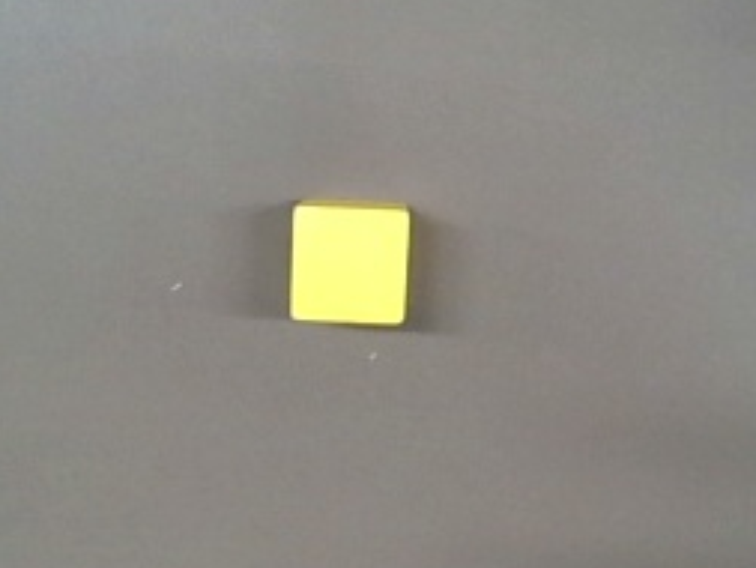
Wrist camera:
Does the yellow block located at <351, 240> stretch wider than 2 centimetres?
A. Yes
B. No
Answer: A
